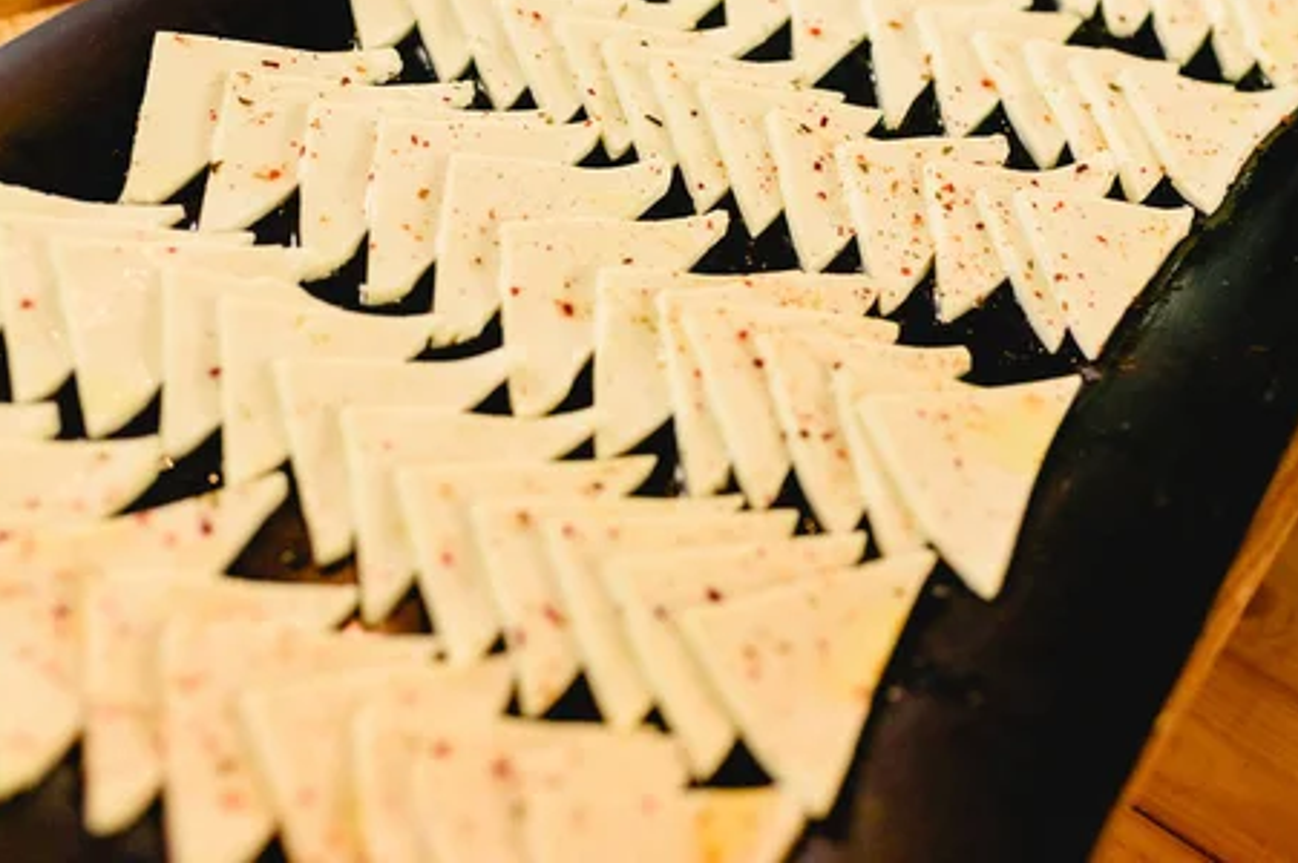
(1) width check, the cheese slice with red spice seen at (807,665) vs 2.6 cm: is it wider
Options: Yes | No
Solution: Yes
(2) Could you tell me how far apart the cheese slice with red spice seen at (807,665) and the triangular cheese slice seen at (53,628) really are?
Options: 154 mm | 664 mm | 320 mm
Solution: 154 mm
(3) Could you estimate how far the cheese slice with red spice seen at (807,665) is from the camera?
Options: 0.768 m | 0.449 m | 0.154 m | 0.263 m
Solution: 0.449 m
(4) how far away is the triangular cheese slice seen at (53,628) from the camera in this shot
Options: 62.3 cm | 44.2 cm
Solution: 44.2 cm
